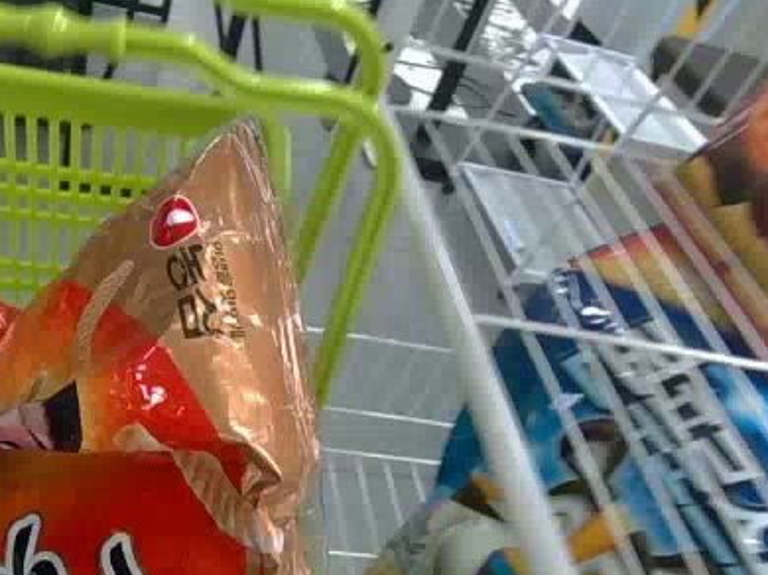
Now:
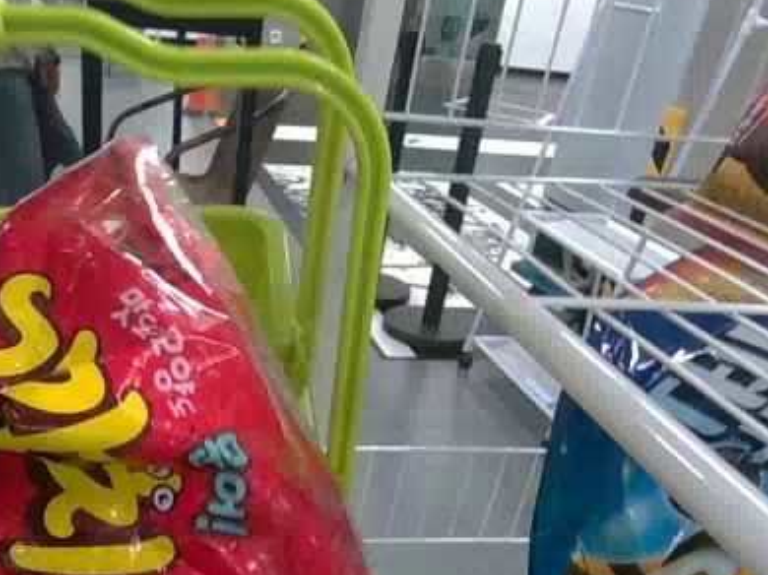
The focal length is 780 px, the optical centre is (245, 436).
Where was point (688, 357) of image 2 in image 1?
[606, 339]
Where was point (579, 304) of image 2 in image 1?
[515, 320]
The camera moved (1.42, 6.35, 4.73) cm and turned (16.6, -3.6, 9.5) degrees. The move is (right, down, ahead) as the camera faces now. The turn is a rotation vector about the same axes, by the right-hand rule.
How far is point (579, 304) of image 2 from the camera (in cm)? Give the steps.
In image 1: (515, 320)
Lens distortion: small
With the camera's turn undone = (515, 320) rotated by (-16.6, 3.6, -9.5) degrees = (564, 499)
Shift in y = 499 − 304 = 195 px
Pixels from centre = 499 − 436 = 63 px
Depth = (focal length × move down − pixels from centre × move ahead) ÷ shift = (780 × 6.35 − 63 × 4.73) ÷ 195 = (4953 − 297.99) ÷ 195 = 4655.01 ÷ 195 = 23.9 cm
